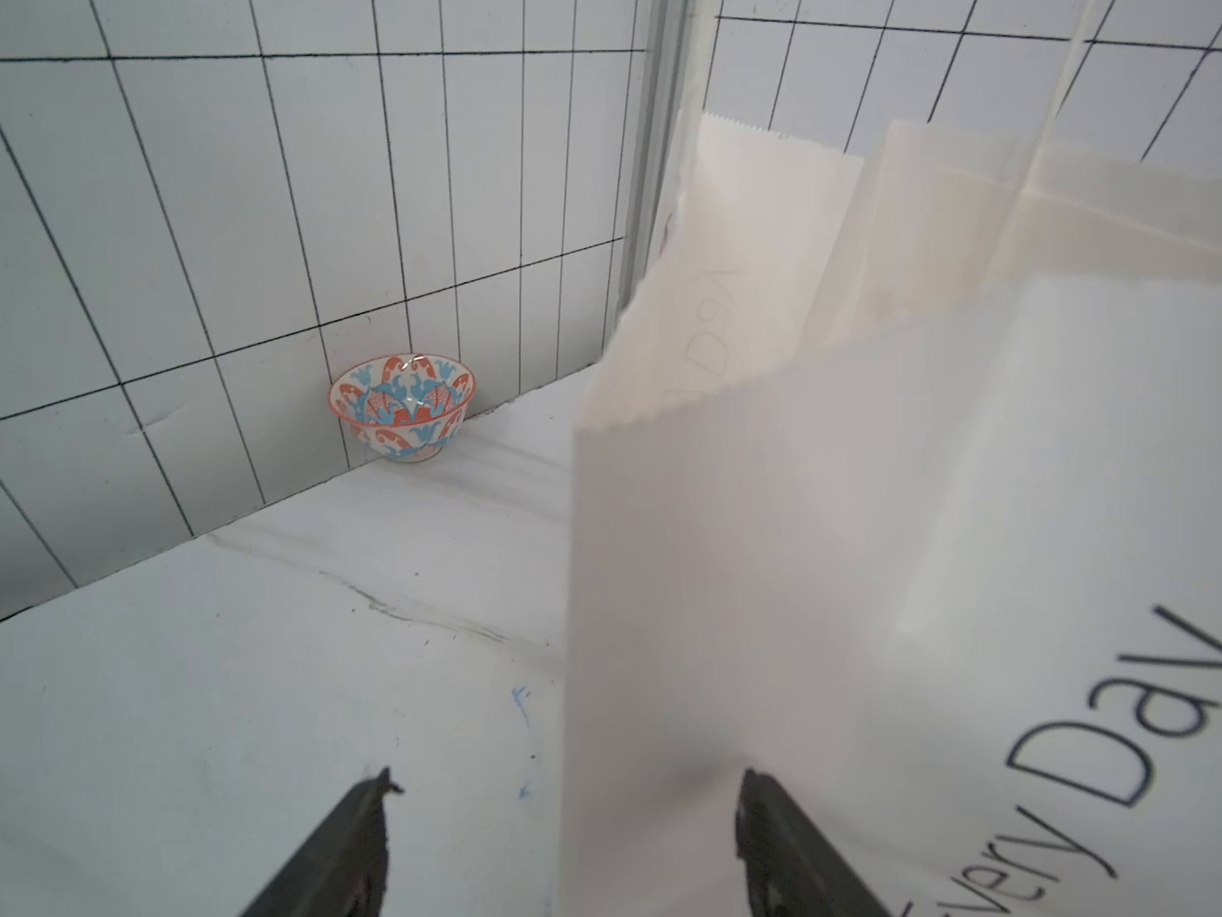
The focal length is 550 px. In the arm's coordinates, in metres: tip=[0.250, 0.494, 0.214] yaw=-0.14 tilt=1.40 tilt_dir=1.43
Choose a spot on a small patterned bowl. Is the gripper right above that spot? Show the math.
Small patterned bowl: pixel (398, 400)
Spot straight below the gripper: (563, 809)
Gap right in the picture ≈ -0.137 m
Gap up in the picture ≈ 0.377 m
Picture right, in the arm's axes = (cos(yaw), sin(yaw)) = (cos(-0.14), sin(-0.14)) = (0.990, -0.140)
Picture up, in the arm's axes = (-sin(yaw), cos(yaw)) = (0.140, 0.990)
Move = gap right × picture right + gap up × picture up = -0.137 × (0.990, -0.140) + 0.377 × (0.140, 0.990) = (-0.083, 0.392) m
Goal = tip + move = (0.250, 0.494) + (-0.083, 0.392) = (0.167, 0.886) m
Length of the move = √((-0.083)² + 0.392²) = 0.401 m
Lined up (within 0.02 m)? 0.401 ≥ 0.02, so no
